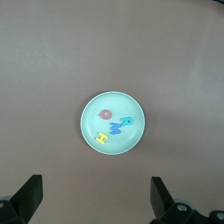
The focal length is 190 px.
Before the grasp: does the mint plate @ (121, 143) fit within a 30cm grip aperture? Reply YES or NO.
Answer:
YES
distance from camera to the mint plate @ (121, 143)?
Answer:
0.604m
